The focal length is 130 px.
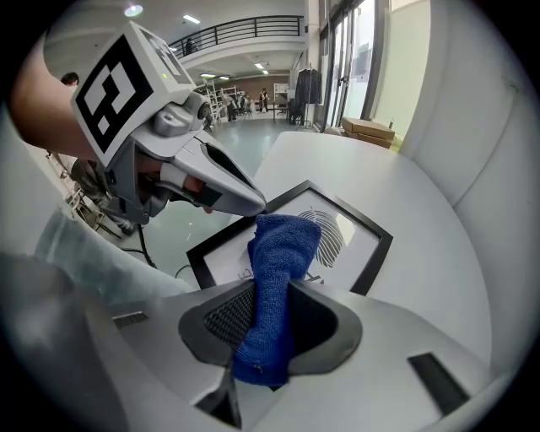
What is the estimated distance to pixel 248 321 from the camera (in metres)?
0.079

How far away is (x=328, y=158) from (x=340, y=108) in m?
2.225

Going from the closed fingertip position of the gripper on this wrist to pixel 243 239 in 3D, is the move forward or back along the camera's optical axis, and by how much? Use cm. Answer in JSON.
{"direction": "forward", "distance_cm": 3.5}

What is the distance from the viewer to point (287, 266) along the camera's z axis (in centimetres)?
10.1

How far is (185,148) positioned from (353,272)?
0.190 meters

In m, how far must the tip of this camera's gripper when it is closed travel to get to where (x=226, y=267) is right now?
0.041

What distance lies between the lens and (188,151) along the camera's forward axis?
0.084 m

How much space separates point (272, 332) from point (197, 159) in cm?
14.2

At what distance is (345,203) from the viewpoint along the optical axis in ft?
0.544

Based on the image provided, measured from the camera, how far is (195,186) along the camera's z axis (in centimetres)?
9.1

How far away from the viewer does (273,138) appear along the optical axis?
258.3cm

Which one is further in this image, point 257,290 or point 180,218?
point 180,218

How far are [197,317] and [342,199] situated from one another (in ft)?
0.721

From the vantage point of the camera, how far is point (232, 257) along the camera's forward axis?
0.128m

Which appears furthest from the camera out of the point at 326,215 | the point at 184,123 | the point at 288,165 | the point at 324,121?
the point at 324,121

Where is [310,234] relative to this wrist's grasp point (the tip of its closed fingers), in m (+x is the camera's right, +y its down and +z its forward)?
(0.044, -0.037, 0.008)

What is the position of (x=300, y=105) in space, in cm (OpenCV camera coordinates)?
(77.6, -288.4, 266.3)

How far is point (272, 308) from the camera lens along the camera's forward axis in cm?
8.2

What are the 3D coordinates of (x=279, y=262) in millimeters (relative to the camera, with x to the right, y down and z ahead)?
(7, 38, 101)

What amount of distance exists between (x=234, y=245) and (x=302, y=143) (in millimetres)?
362

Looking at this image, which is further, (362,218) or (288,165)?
(288,165)

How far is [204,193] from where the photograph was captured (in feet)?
0.323

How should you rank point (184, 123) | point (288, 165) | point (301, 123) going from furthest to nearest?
point (301, 123) → point (288, 165) → point (184, 123)

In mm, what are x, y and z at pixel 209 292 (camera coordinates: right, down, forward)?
(-40, 49, 71)

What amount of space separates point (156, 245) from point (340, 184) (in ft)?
4.765

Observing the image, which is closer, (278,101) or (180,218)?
(180,218)

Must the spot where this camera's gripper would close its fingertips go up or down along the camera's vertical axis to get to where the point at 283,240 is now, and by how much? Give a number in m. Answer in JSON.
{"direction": "up", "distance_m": 0.032}
